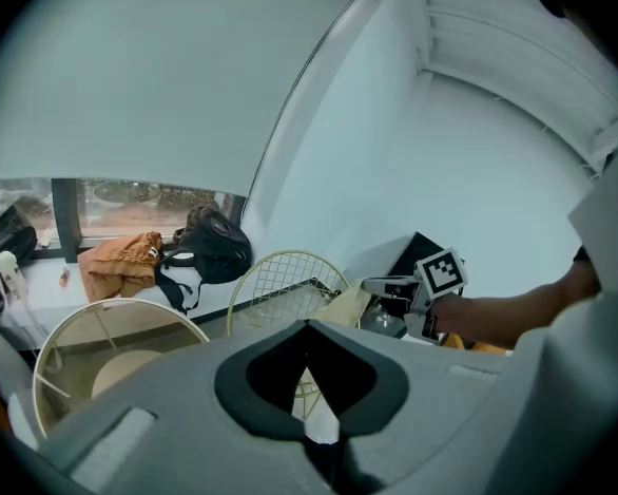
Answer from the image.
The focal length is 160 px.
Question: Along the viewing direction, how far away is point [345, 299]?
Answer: About 31.4 centimetres from the camera.

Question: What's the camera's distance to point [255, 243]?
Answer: Roughly 87.3 centimetres from the viewpoint.

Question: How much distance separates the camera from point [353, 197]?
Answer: Approximately 140.7 centimetres.

